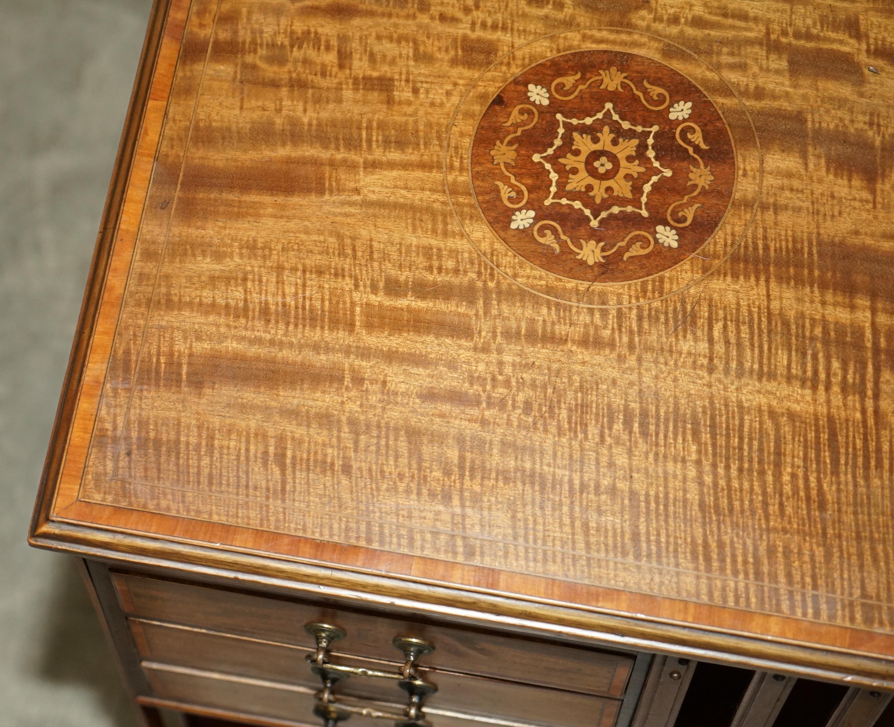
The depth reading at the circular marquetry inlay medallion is 77.0 centimeters.
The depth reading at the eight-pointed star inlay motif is 77.0 centimeters.
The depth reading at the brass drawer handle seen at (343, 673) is 77.3 centimeters.
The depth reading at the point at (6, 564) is 101.6 centimeters.
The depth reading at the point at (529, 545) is 69.5 centimeters.
